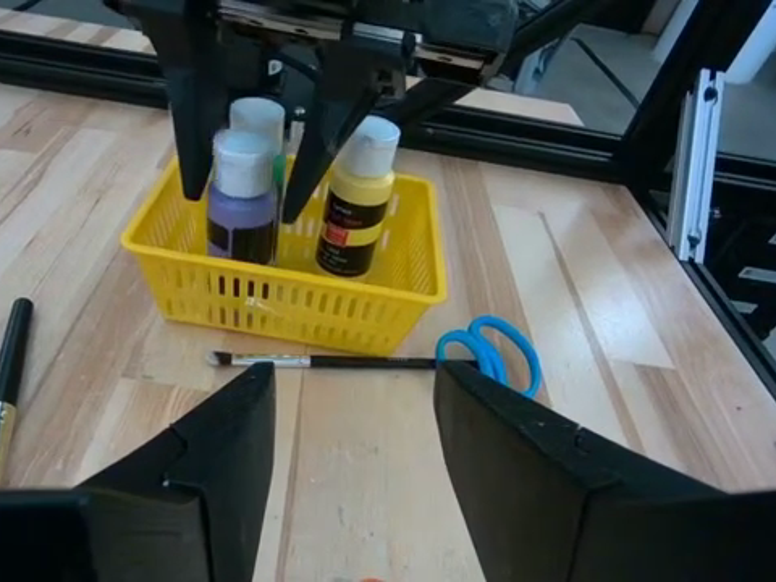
From the end effector fingertips to the yellow basket at (282,301) it is 14.9 cm.
The Euclidean distance from the gripper fingertips to the yellow bottle at (364,177) is 17.5 cm.
